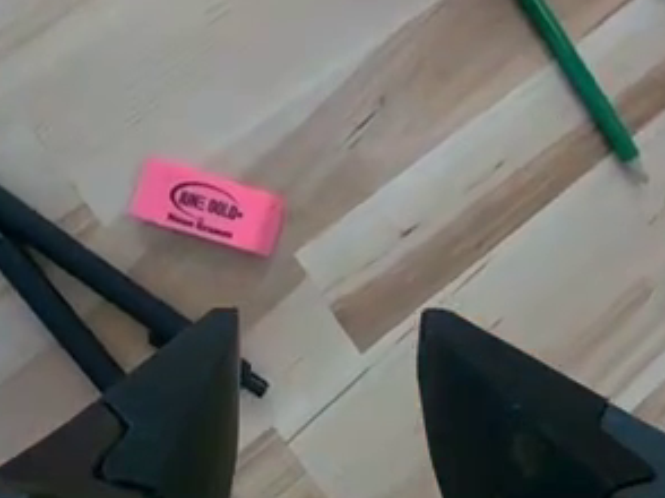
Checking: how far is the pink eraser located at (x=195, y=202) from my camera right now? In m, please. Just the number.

0.248

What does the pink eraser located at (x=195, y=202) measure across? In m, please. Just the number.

0.021

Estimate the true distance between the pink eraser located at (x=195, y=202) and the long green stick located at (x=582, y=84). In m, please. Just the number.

0.160

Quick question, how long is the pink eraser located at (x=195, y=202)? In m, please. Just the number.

0.050

